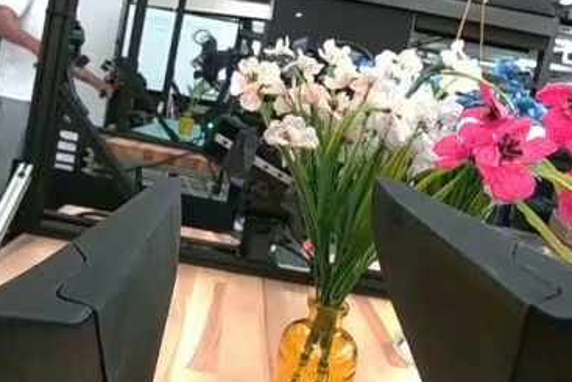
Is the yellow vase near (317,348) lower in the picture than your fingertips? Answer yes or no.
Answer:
Yes
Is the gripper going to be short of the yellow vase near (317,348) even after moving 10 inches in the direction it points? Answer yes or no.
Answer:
No
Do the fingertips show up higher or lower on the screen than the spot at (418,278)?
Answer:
Higher
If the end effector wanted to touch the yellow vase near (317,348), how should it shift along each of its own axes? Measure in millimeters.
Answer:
Right 47 millimeters, down 243 millimeters and forward 202 millimeters
